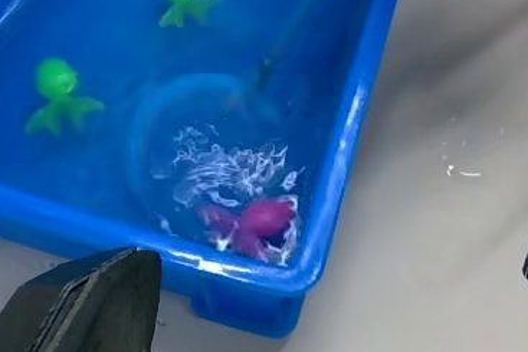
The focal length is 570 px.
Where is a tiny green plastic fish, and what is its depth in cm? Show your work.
Pixel: (56, 79)
Edges: (25, 132), (76, 81)
Apparent span = √((76 - 25)² + (132 - 81)²) = 72 px
Physical span ≈ 3.1 cm
Distance = focal length · physical span / apparent span = 570 · 3.1 / 72 = 24.5 cm
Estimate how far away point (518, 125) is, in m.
0.32
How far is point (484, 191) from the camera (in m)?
0.30
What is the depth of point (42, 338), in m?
0.06
